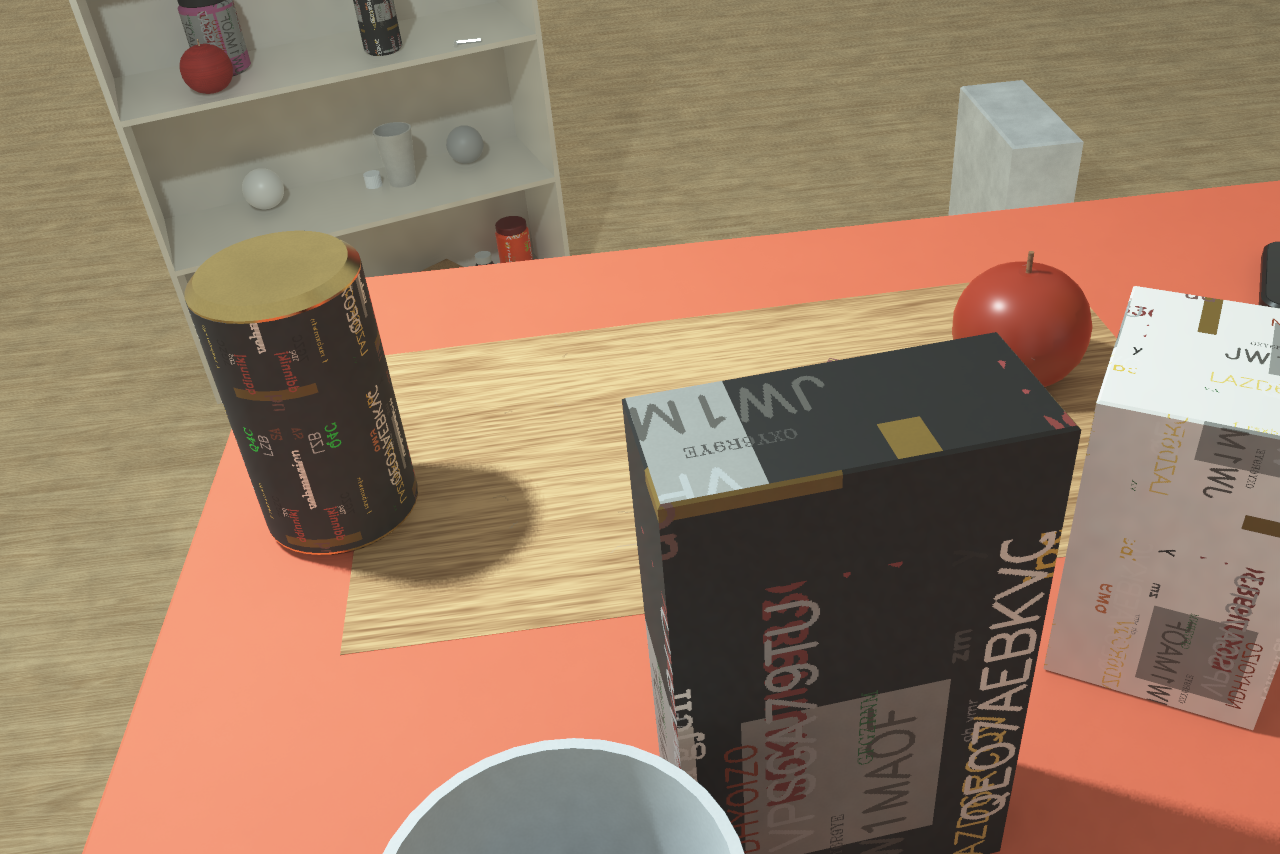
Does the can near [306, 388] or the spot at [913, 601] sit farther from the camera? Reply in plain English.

Farther: the can near [306, 388]

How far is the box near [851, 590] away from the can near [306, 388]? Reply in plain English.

They're about 9.6 in apart.

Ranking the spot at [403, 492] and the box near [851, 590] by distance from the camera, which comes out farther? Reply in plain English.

The spot at [403, 492], it's more distant.

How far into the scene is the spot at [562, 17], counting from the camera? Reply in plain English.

The depth is 143.1 in.

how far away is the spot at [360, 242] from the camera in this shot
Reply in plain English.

Looks like 86.2 in.

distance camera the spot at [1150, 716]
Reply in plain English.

It's roughly 15.1 in from the lens.

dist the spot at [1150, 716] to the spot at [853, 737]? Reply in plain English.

About 5.7 in, straight-line.

